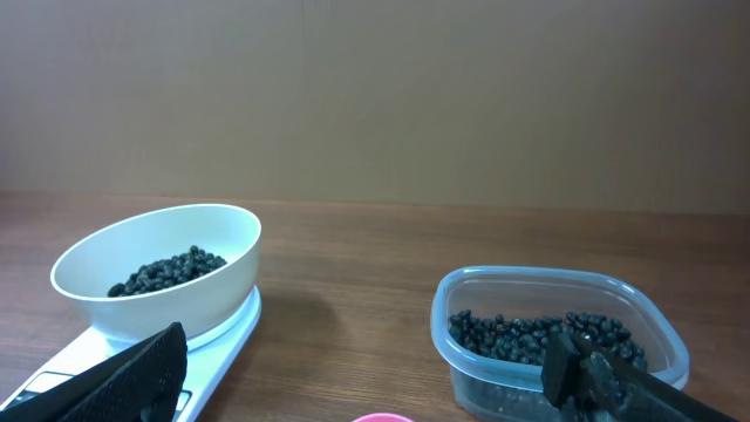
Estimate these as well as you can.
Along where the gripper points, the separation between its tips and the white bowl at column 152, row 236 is 27.4 cm.
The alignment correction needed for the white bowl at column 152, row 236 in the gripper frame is 23.0 cm to the left and 11.7 cm down.
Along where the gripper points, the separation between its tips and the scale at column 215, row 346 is 17.7 cm.
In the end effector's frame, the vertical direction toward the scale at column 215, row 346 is down.
